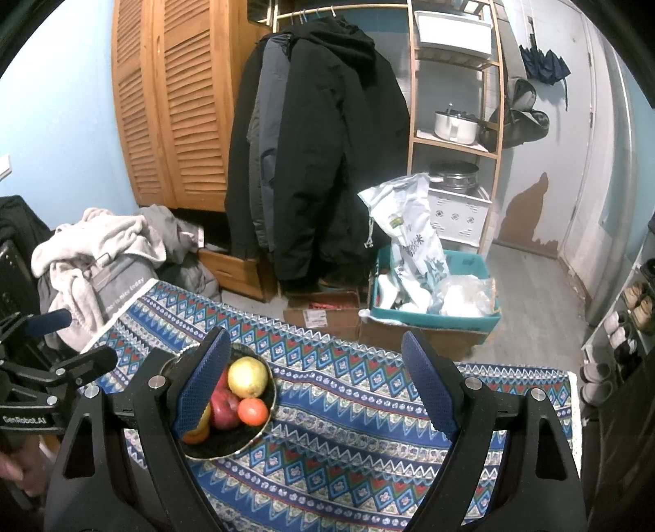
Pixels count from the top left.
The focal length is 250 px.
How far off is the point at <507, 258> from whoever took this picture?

128.5 centimetres

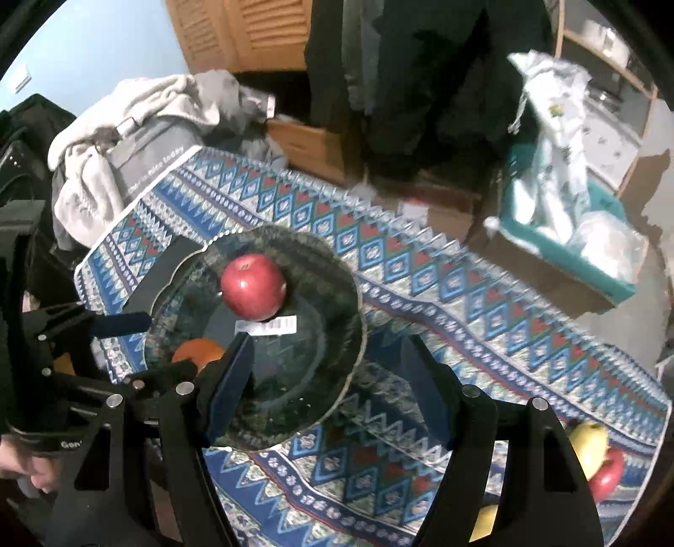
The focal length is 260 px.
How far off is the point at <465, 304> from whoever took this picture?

23.2 centimetres

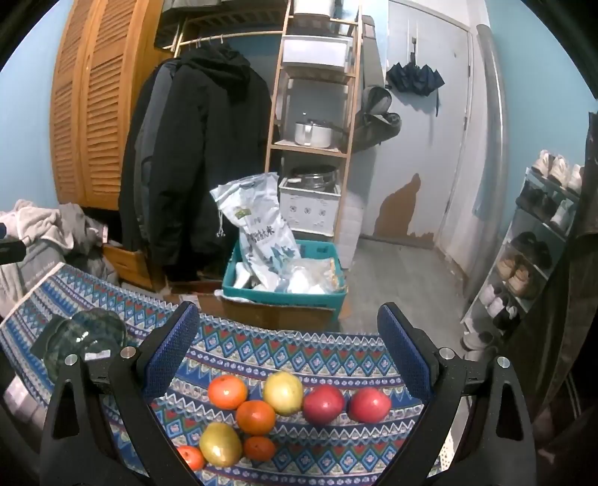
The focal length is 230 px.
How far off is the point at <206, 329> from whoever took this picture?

43.9 centimetres

